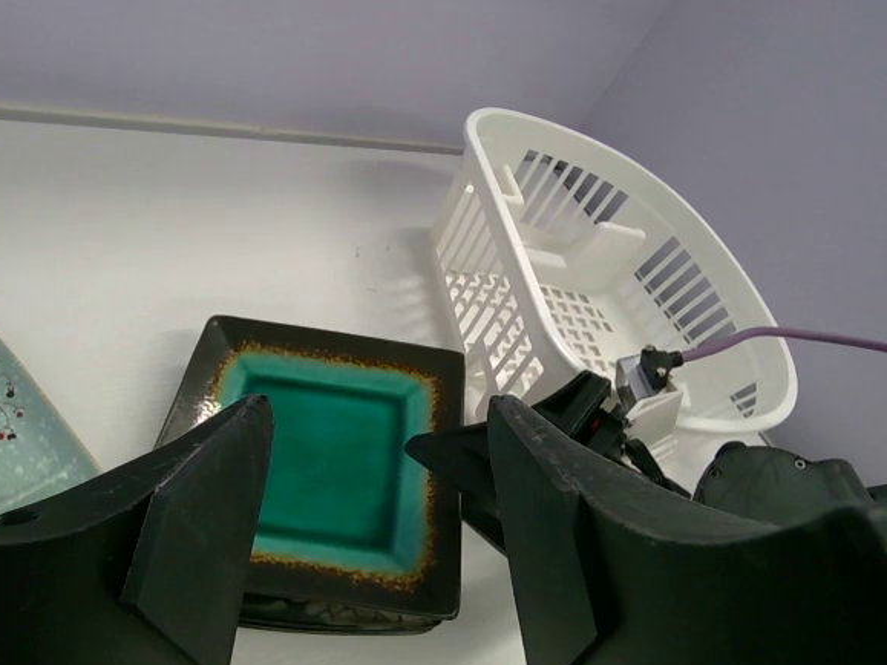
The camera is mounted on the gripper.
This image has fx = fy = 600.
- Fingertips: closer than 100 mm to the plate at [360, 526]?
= Nope.
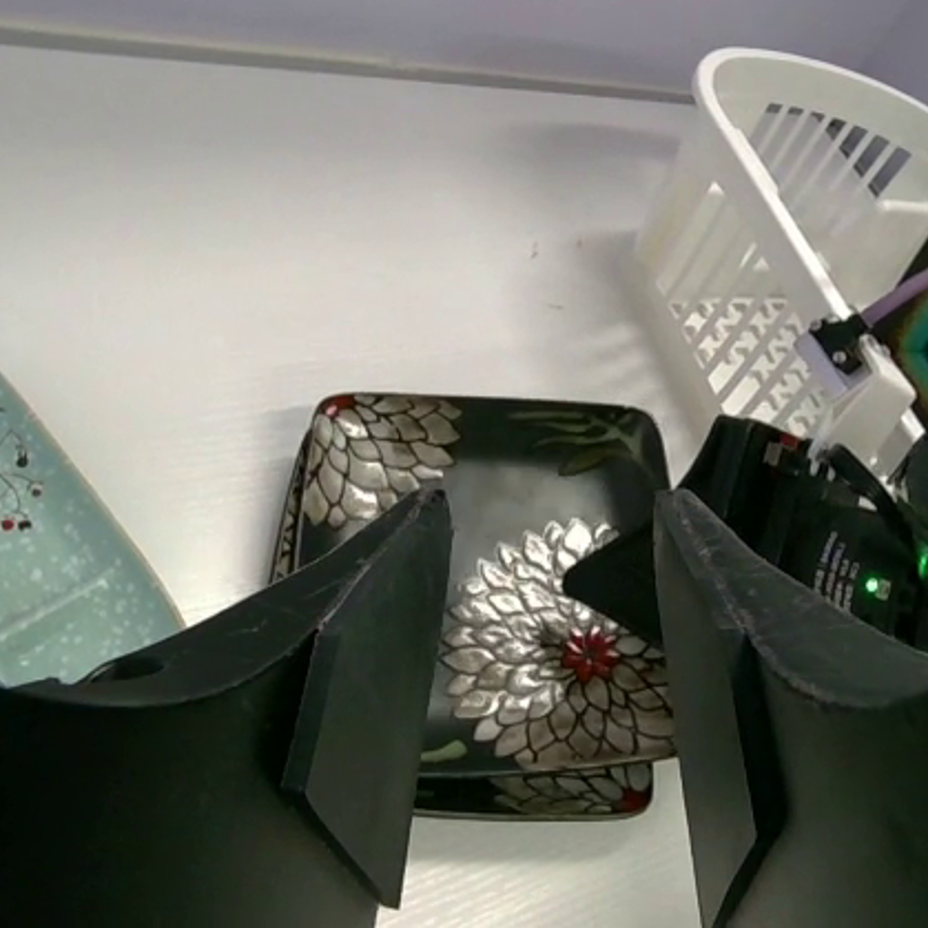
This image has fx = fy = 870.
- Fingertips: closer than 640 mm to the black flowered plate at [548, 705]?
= Yep.
